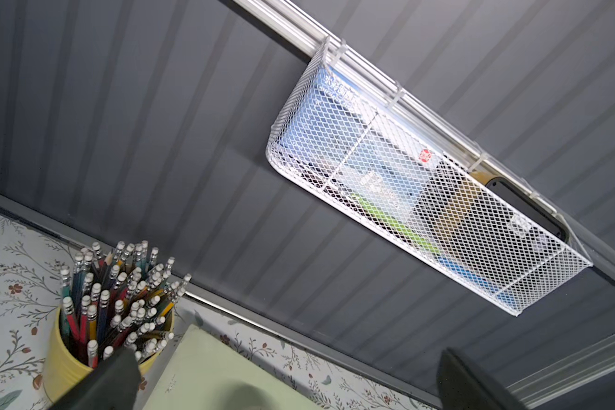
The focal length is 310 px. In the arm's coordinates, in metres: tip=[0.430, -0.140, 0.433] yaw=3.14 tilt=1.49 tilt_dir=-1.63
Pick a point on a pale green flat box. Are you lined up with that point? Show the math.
Pale green flat box: at (197, 380)
Where the gripper would land if lowered straight down: below the image
Gap right in the image ≈ 0.093 m
Gap up in the image ≈ 0.180 m
Image right, in the arm's axes = (cos(yaw), sin(yaw)) = (cos(3.14), sin(3.14)) = (-1.000, 0.002)
Image up, in the arm's axes = (-sin(yaw), cos(yaw)) = (-0.002, -1.000)
Move = gap right * image right + gap up * image up = 0.093 * (-1.000, 0.002) + 0.180 * (-0.002, -1.000) = (-0.093, -0.180) m
Target = tip + move = (0.430, -0.140) + (-0.093, -0.180) = (0.337, -0.320) m
Distance to move = sqrt((-0.093)^2 + (-0.180)^2) = 0.203 m
Lined up (within 0.02 m)? 0.203 >= 0.02, so no
